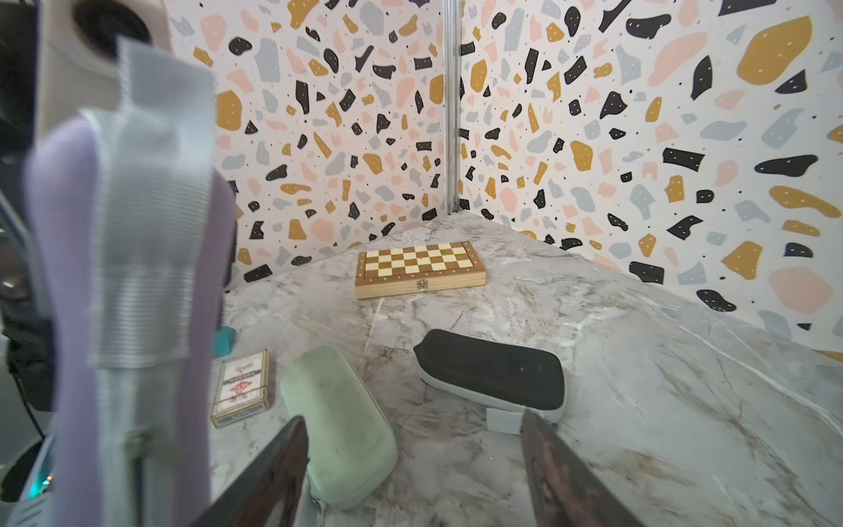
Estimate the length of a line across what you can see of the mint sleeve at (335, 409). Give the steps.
Physical size ≈ 17.0 cm
Edges: (315, 347), (365, 499)
Apparent size = √((365 - 315)² + (499 - 347)²) = 160 px
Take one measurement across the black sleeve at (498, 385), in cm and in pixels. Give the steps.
Physical size ≈ 16.0 cm
Edges: (420, 369), (566, 399)
Apparent size = √((566 - 420)² + (399 - 369)²) = 149 px
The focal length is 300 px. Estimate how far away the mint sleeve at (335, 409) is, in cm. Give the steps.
Depth = focal length × physical size / apparent size = 300 × 17.0 / 160 = 31.9 cm
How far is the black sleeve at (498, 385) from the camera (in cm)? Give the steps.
Depth = focal length × physical size / apparent size = 300 × 16.0 / 149 = 32.2 cm
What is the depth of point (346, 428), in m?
0.295
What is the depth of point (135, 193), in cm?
7.2
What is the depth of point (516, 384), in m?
0.324
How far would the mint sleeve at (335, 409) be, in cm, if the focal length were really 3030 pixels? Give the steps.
Depth = focal length × physical size / apparent size = 3030 × 17.0 / 160 = 321.9 cm
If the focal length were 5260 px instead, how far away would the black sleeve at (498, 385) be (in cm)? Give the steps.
Depth = focal length × physical size / apparent size = 5260 × 16.0 / 149 = 564.8 cm
